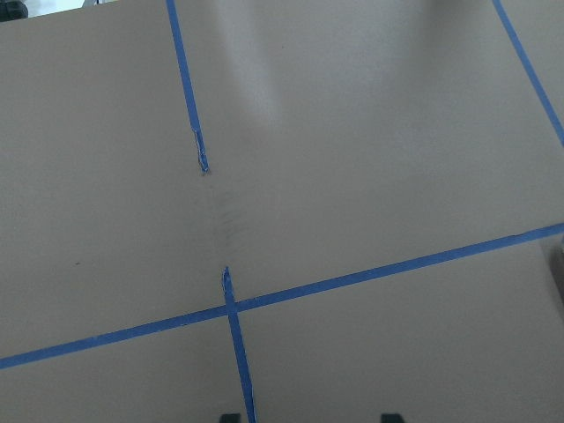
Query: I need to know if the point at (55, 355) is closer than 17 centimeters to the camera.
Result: No.
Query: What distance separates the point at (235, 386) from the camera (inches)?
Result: Approximately 15.3 inches.
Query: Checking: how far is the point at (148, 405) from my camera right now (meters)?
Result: Approximately 0.383 meters.
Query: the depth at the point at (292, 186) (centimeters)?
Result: Approximately 44.5 centimeters.
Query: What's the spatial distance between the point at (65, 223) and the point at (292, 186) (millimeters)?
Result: Approximately 243 millimeters.
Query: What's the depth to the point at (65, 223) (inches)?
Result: Approximately 17.1 inches.
